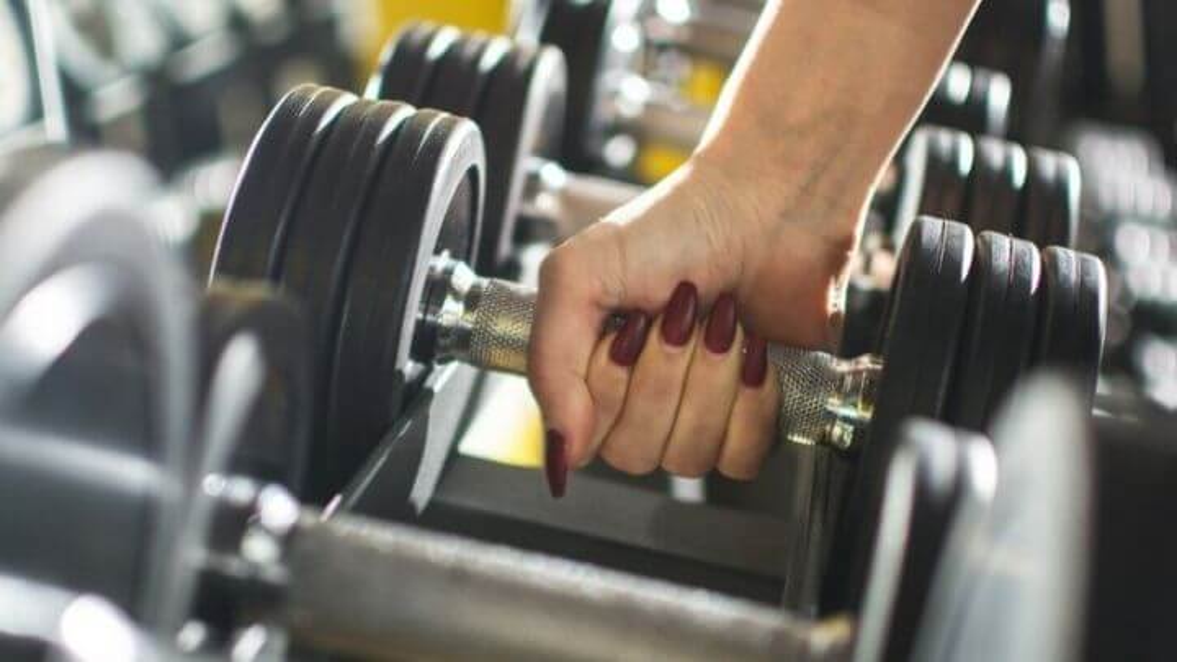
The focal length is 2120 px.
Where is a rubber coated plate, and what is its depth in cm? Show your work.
Pixel: (906, 381)
Edge pixels: (837, 607), (952, 224)
Size in pixels = √((952 - 837)² + (607 - 224)²) = 400 px
True size ≈ 12.1 cm
Depth = focal length · true size / size in pixels = 2120 · 12.1 / 400 = 64.1 cm
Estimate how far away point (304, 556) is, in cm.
57.0
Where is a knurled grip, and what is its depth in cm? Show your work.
Pixel: (798, 373)
Edge pixels: (461, 317), (867, 406)
Size in pixels = √((867 - 461)² + (406 - 317)²) = 416 px
True size ≈ 13.9 cm
Depth = focal length · true size / size in pixels = 2120 · 13.9 / 416 = 70.8 cm
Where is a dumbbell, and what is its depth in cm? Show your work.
Pixel: (487, 322)
Edge pixels: (226, 231), (1096, 362)
Size in pixels = √((1096 - 226)² + (362 - 231)²) = 880 px
True size ≈ 28.5 cm
Depth = focal length · true size / size in pixels = 2120 · 28.5 / 880 = 68.7 cm
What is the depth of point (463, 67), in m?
0.86
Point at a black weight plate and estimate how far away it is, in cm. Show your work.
Pixel: (337, 231)
Edge pixels: (314, 463), (363, 100)
Size in pixels = √((363 - 314)² + (463 - 100)²) = 366 px
True size ≈ 11.8 cm
Depth = focal length · true size / size in pixels = 2120 · 11.8 / 366 = 68.3 cm
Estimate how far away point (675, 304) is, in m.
0.71
